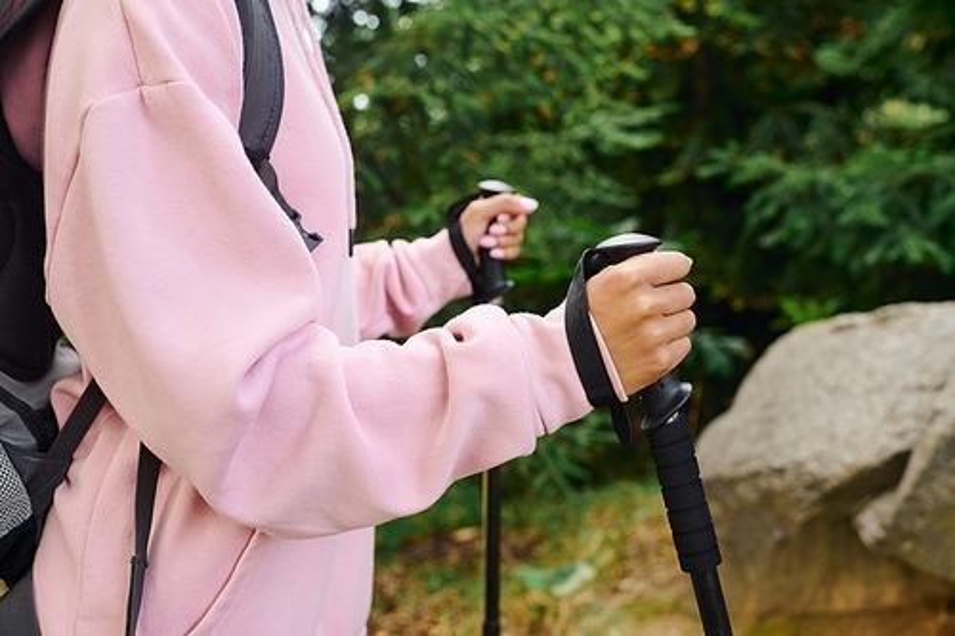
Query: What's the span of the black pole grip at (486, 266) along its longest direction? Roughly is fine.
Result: I'd guess 14 centimeters.
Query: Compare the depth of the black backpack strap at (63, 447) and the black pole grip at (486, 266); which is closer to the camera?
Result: Looks like the black backpack strap.
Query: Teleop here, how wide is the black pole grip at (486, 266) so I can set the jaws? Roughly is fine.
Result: Close to 4 centimeters.
